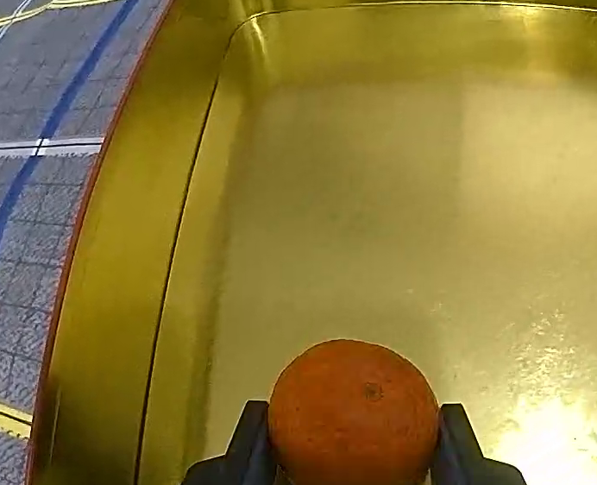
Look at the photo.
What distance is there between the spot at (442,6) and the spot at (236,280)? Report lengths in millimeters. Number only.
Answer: 144
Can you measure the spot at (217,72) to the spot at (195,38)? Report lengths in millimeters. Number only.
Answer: 24
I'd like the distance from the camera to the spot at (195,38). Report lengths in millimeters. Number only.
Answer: 174
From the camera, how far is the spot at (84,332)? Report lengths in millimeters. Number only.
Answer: 115
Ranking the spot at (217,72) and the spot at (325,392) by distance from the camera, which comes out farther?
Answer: spot at (217,72)
